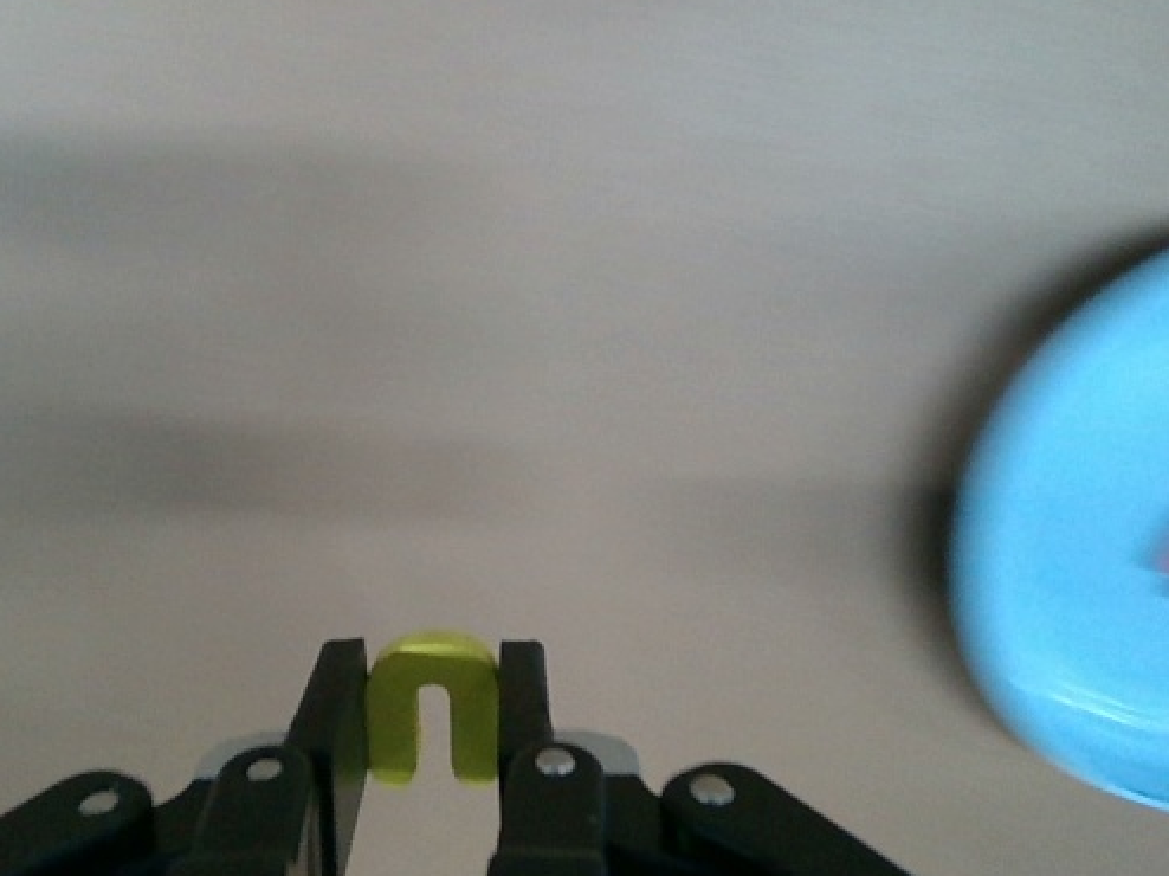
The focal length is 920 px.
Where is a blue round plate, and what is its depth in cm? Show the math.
Position in the image: (1099, 524)
Endpoints: (1098, 294), (1098, 784)
Size in pixels = 784 − 294 = 490 px
True size ≈ 16.2 cm
Depth = focal length × true size ÷ size in pixels = 920 × 16.2 ÷ 490 = 30.4 cm
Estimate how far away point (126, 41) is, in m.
0.266
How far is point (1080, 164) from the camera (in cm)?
27.8
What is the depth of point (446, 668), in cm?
14.5
